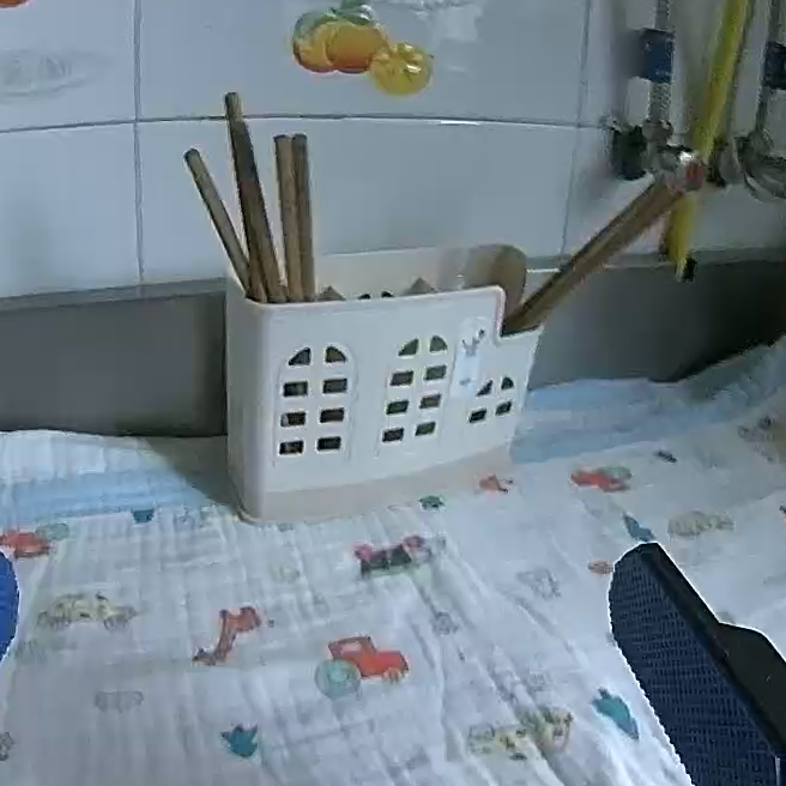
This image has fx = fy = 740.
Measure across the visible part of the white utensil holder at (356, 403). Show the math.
Physical size ~ 15.1 cm
Opposite edges: (371, 254), (393, 501)
Apparent size = sqrt((393 - 371)**2 + (501 - 254)**2) = 248 px
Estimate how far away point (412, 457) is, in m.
0.441
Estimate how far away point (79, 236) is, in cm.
44.8
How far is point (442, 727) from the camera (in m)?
0.292
